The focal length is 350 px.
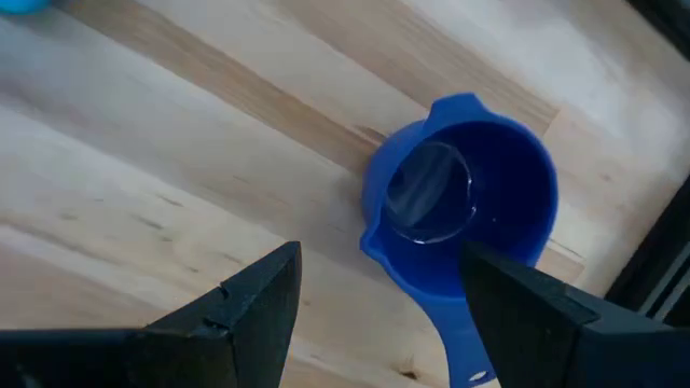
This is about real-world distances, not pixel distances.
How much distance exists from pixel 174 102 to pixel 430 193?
12.5 centimetres

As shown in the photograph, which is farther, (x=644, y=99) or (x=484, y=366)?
(x=644, y=99)

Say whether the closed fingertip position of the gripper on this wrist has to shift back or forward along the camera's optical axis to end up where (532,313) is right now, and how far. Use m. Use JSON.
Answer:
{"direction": "back", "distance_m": 0.038}

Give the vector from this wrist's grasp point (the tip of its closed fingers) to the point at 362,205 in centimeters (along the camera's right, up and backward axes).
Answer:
(-0.5, 1.4, -6.6)

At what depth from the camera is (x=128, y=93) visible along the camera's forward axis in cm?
14.4

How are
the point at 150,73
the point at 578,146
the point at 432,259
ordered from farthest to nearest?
1. the point at 578,146
2. the point at 432,259
3. the point at 150,73

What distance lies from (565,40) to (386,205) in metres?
0.122

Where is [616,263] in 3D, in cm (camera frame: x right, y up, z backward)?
(16.4, -4.2, -21.5)

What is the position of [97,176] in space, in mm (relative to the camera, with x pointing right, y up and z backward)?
(-109, 9, -149)

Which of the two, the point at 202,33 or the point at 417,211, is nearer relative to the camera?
the point at 202,33

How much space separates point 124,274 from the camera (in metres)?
0.161

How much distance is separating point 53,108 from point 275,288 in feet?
0.438

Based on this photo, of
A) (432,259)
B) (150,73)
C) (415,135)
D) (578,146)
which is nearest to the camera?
(415,135)

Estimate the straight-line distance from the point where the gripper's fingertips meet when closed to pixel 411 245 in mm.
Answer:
69

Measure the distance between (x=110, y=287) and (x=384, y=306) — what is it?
0.134 meters

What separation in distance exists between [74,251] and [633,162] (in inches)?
11.52

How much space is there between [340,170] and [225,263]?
71 mm

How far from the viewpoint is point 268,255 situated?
0.092m

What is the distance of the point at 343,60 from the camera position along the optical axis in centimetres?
15.7

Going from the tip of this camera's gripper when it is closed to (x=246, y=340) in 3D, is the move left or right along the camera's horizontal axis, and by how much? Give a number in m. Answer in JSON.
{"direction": "left", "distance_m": 0.030}

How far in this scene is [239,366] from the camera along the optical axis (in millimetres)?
61

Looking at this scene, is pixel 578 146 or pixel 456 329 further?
pixel 578 146

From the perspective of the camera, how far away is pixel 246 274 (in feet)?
0.264

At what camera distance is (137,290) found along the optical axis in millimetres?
164

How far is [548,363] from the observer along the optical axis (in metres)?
0.066

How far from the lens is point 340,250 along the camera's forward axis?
178 millimetres

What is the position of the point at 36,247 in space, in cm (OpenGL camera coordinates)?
(-13.8, -2.2, -15.1)
